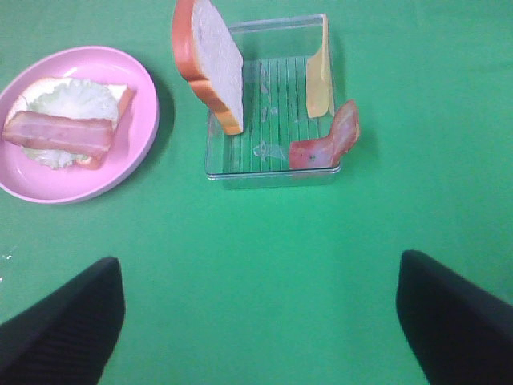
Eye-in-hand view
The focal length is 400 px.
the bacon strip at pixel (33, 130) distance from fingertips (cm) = 42.7
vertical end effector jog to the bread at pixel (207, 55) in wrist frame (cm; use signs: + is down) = -4.5
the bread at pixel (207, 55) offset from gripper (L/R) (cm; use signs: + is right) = -4.0
